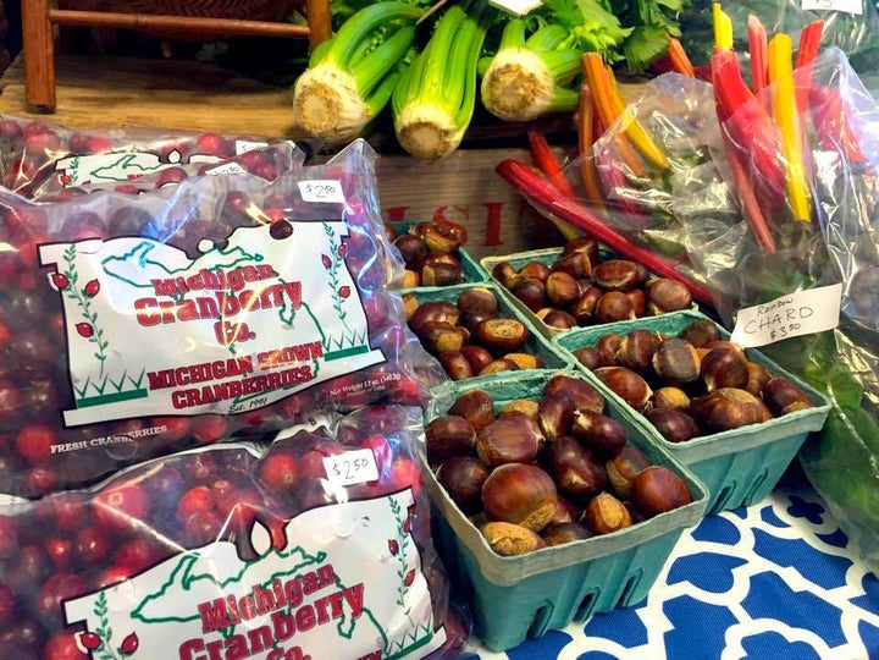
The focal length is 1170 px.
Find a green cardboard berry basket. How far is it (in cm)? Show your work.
Pixel: (559, 566)
Edges: (435, 539), (674, 544)
Size in the image = √((674 − 435)² + (544 − 539)²) = 239 px
Actual size ≈ 11.3 cm
Depth = focal length × actual size ÷ size in the image = 1170 × 11.3 ÷ 239 = 55.3 cm
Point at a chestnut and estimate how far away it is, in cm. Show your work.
Pixel: (729, 410)
Edges: (692, 410), (768, 408)
Size in the image = √((768 − 692)² + (410 − 408)²) = 76 px
Actual size ≈ 4.0 cm
Depth = focal length × actual size ÷ size in the image = 1170 × 4.0 ÷ 76 = 61.6 cm
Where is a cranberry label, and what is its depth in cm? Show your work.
Pixel: (206, 322)
Edges: (67, 334), (363, 307)
Size in the image = √((363 − 67)² + (334 − 307)²) = 297 px
Actual size ≈ 13.2 cm
Depth = focal length × actual size ÷ size in the image = 1170 × 13.2 ÷ 297 = 52.0 cm
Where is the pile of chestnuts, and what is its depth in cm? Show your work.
Pixel: (546, 467)
Edges: (426, 447), (690, 496)
Size in the image = √((690 − 426)² + (496 − 447)²) = 269 px
Actual size ≈ 13.1 cm
Depth = focal length × actual size ÷ size in the image = 1170 × 13.1 ÷ 269 = 57.0 cm
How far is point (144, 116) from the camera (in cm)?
76.5
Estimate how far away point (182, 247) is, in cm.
52.9
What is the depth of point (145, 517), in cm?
48.5
